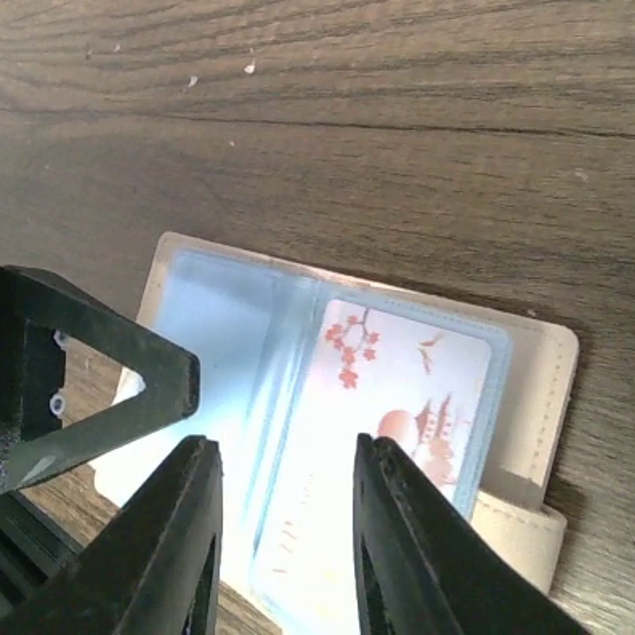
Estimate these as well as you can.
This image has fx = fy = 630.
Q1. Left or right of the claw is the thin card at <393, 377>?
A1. Right, I think.

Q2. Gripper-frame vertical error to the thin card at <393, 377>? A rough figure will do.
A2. It's 3 centimeters down in the gripper's frame.

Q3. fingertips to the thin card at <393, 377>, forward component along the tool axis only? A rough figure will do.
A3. The thin card at <393, 377> is 6 centimeters ahead.

